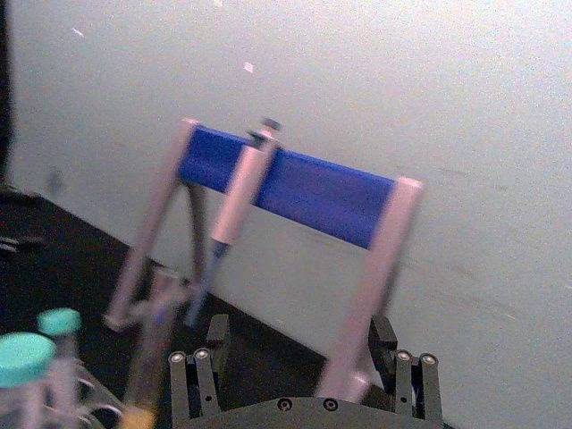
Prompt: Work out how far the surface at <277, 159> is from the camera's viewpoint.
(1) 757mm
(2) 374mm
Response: (2) 374mm

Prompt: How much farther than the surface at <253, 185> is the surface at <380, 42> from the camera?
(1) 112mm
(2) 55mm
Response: (2) 55mm

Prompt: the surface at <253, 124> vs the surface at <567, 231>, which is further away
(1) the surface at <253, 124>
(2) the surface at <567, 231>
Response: (1) the surface at <253, 124>

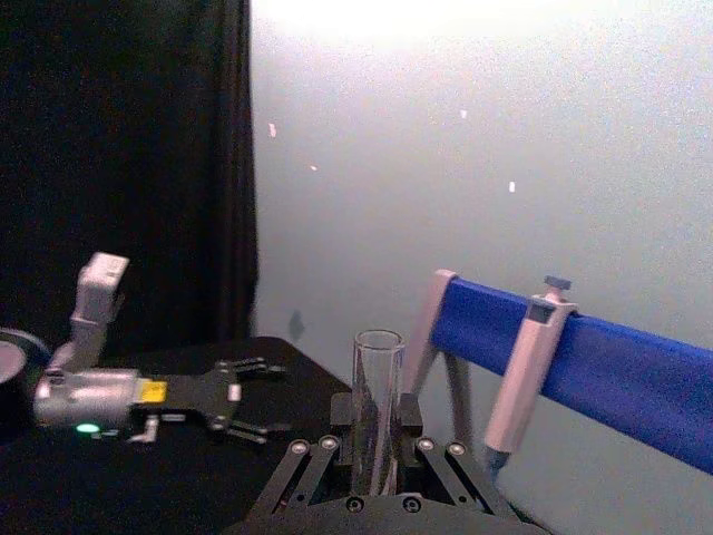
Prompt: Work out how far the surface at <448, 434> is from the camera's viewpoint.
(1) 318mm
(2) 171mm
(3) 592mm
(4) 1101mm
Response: (3) 592mm

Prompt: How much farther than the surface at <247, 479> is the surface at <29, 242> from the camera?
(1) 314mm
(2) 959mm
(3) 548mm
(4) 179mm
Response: (1) 314mm

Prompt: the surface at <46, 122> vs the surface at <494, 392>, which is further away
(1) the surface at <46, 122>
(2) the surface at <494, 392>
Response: (1) the surface at <46, 122>

